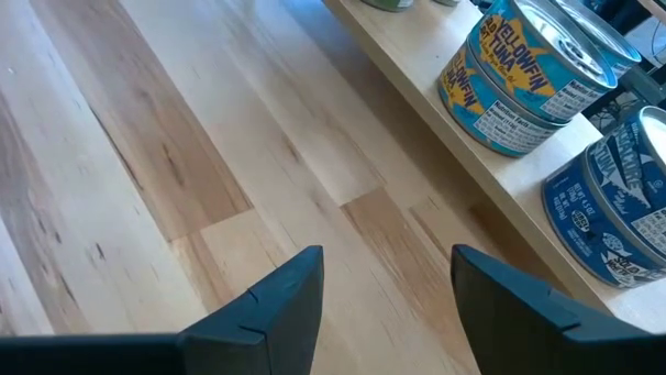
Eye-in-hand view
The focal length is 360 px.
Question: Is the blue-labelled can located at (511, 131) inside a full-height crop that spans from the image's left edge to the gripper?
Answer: No

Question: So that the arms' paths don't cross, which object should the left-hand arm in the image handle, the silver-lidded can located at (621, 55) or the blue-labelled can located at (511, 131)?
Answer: The blue-labelled can

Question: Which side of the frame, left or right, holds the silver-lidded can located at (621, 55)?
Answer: Right

